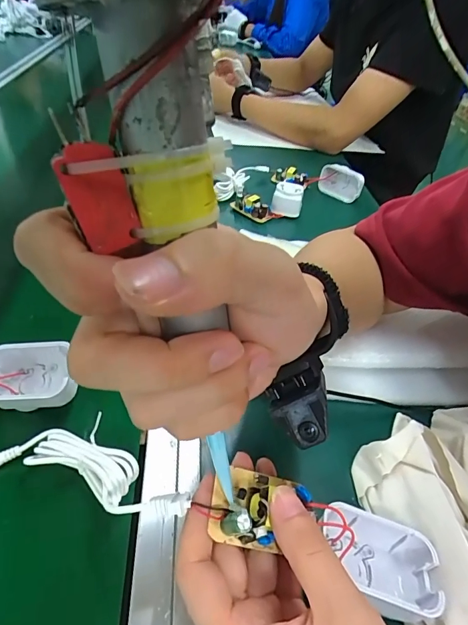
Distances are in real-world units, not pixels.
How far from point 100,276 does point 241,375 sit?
59mm

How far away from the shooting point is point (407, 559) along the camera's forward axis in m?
0.246

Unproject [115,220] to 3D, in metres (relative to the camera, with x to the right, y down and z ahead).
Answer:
(-0.034, -0.026, 0.112)

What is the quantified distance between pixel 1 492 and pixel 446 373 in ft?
1.215

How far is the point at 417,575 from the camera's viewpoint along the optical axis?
0.238 metres

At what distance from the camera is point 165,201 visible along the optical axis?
10.9 cm

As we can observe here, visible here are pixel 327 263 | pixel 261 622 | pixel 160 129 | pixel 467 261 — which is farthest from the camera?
pixel 327 263

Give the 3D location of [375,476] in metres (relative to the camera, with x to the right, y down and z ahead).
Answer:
(0.102, 0.118, 0.283)

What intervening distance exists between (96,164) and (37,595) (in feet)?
0.760

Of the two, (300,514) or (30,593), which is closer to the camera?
(300,514)

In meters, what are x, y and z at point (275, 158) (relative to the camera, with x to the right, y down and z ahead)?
(0.086, -0.316, 0.805)

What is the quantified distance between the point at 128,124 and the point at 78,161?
0.016 meters

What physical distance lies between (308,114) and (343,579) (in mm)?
894

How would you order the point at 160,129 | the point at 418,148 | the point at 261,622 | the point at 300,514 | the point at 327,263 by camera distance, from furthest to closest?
1. the point at 418,148
2. the point at 327,263
3. the point at 300,514
4. the point at 261,622
5. the point at 160,129

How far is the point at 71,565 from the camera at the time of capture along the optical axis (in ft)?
0.723

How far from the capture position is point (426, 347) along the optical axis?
36.8 cm

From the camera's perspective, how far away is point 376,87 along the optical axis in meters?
0.756

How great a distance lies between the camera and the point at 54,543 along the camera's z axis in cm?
22.7

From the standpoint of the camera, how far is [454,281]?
0.313 m

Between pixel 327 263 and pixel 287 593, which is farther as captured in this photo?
pixel 327 263

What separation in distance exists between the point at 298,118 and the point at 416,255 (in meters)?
0.659

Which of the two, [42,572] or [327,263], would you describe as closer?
[42,572]

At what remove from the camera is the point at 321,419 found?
21.0 centimetres
